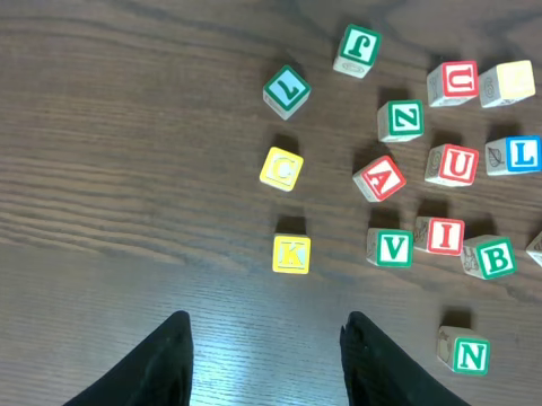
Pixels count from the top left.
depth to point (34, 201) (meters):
0.334
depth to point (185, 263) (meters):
0.335
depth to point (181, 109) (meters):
0.338
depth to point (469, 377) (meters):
0.338
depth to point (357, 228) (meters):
0.339
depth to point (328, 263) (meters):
0.338
